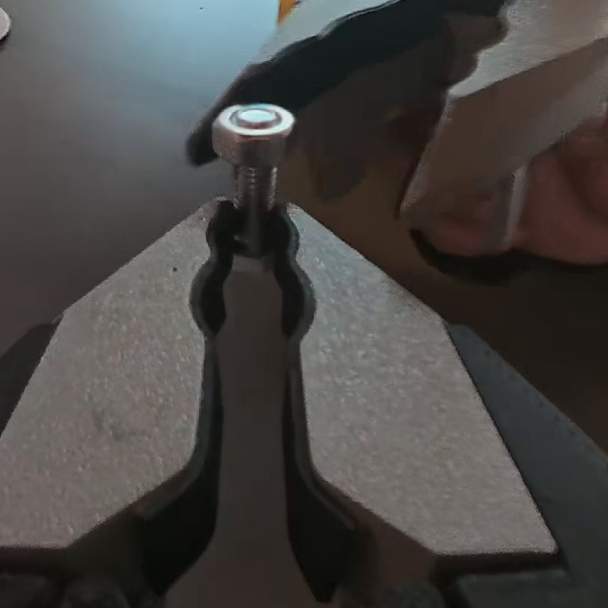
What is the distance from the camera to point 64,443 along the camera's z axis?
7.5 cm

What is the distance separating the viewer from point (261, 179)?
5.20 inches

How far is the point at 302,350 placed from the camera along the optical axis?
9.1 centimetres

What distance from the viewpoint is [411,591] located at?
2.49 inches

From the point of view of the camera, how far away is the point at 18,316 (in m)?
0.219

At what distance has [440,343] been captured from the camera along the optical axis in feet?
0.308

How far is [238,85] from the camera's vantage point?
138mm

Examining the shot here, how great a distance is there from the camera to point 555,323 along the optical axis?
11.01 inches

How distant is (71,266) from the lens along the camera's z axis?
0.238 meters
